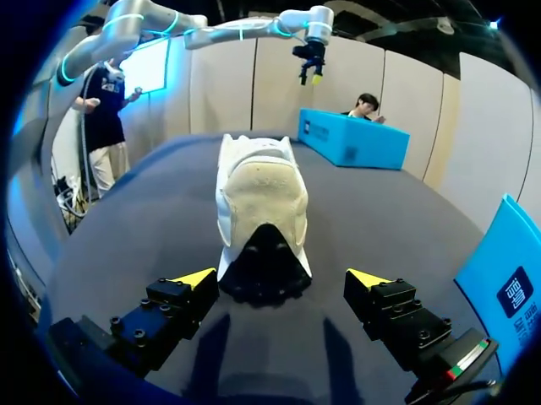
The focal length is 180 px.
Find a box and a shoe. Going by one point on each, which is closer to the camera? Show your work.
Box: at (352, 143), depth ≈ 44.8 cm
Shoe: at (259, 185), depth ≈ 11.0 cm
Comparison: 11.0 < 44.8
Closer to the camera: shoe
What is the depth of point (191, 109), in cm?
154.1
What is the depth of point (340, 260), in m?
0.199
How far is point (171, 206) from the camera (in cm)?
26.4
